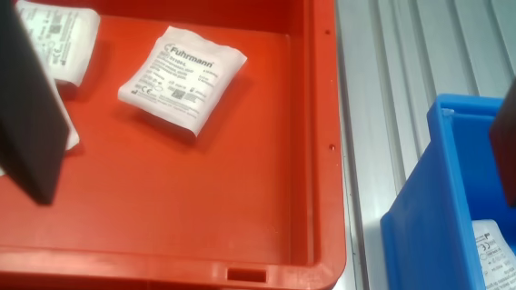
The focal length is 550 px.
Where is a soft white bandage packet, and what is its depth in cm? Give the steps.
Pixel: (187, 72)
Edge pixels: (149, 55), (218, 100)
Size in pixels = √((218 - 149)² + (100 - 55)²) = 82 px
Real size ≈ 6.7 cm
Distance from the camera = focal length × real size / size in pixels = 550 × 6.7 / 82 = 44.9 cm
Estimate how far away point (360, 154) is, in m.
0.452
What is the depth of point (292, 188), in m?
0.416
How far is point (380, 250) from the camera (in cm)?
41.0
